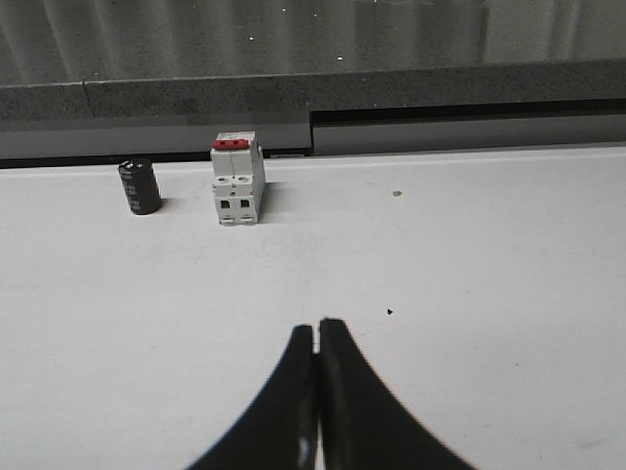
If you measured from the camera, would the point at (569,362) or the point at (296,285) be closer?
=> The point at (569,362) is in front.
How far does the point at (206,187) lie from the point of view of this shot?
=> It's about 53.2 centimetres away.
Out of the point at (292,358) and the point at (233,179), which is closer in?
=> The point at (292,358), by the look of it.
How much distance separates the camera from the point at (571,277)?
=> 38.2 centimetres.
